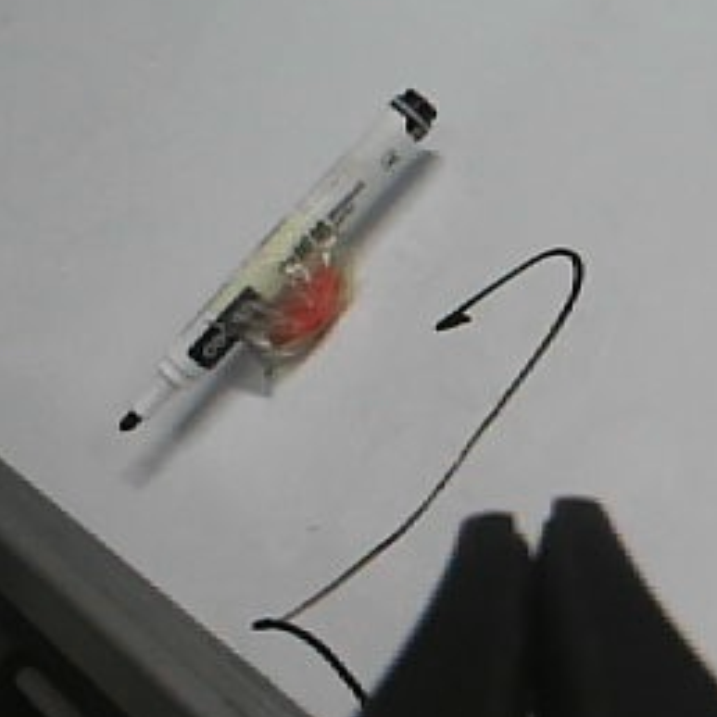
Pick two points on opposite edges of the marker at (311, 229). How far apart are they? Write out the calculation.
Actual size: about 13.8 cm
Endpoints: (125, 429), (428, 104)
Apparent size = sqrt((428 - 125)^2 + (429 - 104)^2) = 444 px
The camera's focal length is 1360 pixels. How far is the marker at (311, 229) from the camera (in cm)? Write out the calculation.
Distance from the camera = focal length * actual size / apparent size = 1360 * 13.8 / 444 = 42.3 cm
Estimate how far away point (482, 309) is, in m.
0.40
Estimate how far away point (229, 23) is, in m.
0.56
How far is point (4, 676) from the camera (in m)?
0.54
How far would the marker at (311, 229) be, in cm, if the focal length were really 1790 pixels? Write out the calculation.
Distance from the camera = focal length * actual size / apparent size = 1790 * 13.8 / 444 = 55.6 cm
